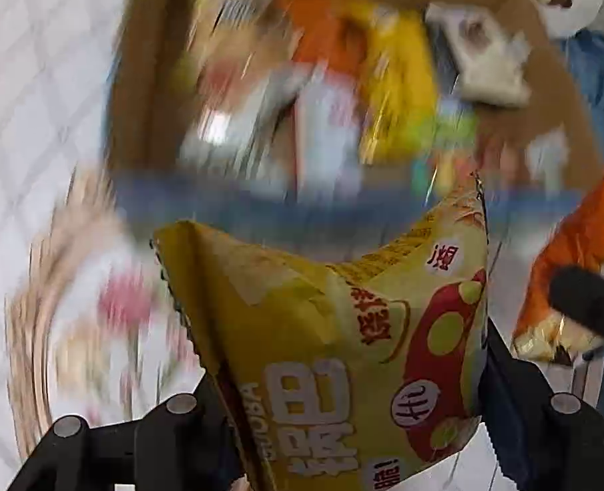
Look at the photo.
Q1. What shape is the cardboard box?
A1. Rectangular with an open top

Q2. Depth ordering question: the spot at pixel 345,164 in front of the yellow snack bag near 342,365 relative to the camera?
A2. No.

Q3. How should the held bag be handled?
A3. Grip gently to avoid crushing the contents

Q4. I want to know how far the spot at pixel 404,321 is from the camera.
A4. Looks like 2.9 inches.

Q5. Of the spot at pixel 498,31 and the spot at pixel 284,403, which one is farther from the camera?
A5. The spot at pixel 498,31 is the more distant one.

Q6. Depth estimate for the spot at pixel 370,155, please.
A6. Approximately 11.4 inches.

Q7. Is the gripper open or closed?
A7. The gripper is partly closed, with its fingers around a snack bag.

